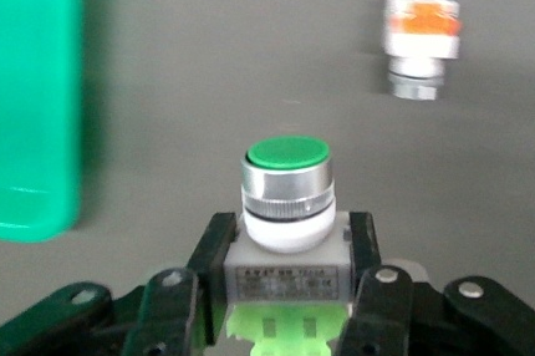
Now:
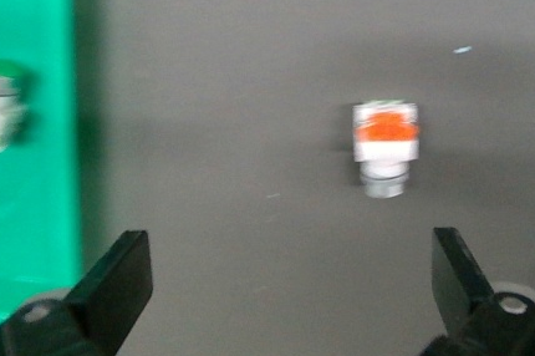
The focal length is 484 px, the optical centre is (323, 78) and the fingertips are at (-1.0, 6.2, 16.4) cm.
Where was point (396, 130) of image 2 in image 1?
[435, 22]
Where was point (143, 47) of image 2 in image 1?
out of view
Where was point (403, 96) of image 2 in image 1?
out of view
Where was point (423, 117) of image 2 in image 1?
[463, 15]
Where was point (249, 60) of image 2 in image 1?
out of view
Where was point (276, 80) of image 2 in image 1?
out of view
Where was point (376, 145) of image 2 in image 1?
[413, 38]
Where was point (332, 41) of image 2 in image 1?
out of view
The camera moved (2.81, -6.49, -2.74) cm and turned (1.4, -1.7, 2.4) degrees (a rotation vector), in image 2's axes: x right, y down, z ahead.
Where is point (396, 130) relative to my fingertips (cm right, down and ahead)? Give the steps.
Same point in image 1: (435, 22)
Lens distortion: small
With the camera's turn undone = (435, 22) rotated by (-1.4, 1.7, -2.4) degrees = (448, 29)
Shift in y = 29 - 130 = -101 px
Pixels from centre = 29 - 78 = -49 px
Depth = (focal length * move down - pixels from centre * move ahead) / shift = (484 * (-6.49) - (-49) * (-2.74)) / (-101) = (-3141.16 - 134.26) / (-101) = -3275.42 / (-101) = 32.4 cm
Right of the camera = (x - centre x) * depth / focal length = (396 - 323) * 32.4 / 484 = 4.9 cm
Down from the camera = (y - centre y) * depth / focal length = (130 - 78) * 32.4 / 484 = 3.5 cm
From the fingertips = (right, down, depth) - fingertips = (4.9, 3.5, 32.4) - (-1.0, 6.2, 16.4) = (5.9, -2.7, 16.0) cm
Between the fingers? no
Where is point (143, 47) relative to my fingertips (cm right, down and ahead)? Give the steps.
Same point in image 1: out of view, so can't triangulate
Depth by eye ~ 33.9 cm
Right of the camera = (x - centre x) * depth / focal length = (143 - 323) * 33.9 / 484 = -12.6 cm
Down from the camera = (y - centre y) * depth / focal length = (47 - 78) * 33.9 / 484 = -2.2 cm
From the fingertips = (right, down, depth) - fingertips = (-12.6, -2.2, 33.9) - (-1.0, 6.2, 16.4) = (-11.6, -8.4, 17.5) cm
Between the fingers? no
